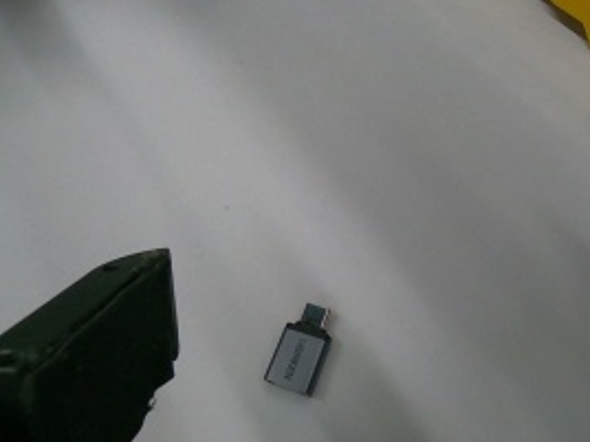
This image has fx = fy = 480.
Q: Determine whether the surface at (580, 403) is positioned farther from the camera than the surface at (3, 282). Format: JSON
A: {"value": false}
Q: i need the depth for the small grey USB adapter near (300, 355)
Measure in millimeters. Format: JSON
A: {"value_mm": 142}
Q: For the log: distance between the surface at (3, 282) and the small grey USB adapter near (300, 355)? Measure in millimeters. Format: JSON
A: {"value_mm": 114}
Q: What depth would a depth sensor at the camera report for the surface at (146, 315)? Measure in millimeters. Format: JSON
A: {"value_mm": 80}
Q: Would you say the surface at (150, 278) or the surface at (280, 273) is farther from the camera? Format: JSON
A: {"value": "surface at (280, 273)"}
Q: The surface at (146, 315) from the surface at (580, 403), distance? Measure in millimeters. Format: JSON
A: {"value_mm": 119}
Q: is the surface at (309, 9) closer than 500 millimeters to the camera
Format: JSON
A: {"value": true}
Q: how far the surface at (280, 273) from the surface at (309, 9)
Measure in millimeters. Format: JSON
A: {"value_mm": 132}
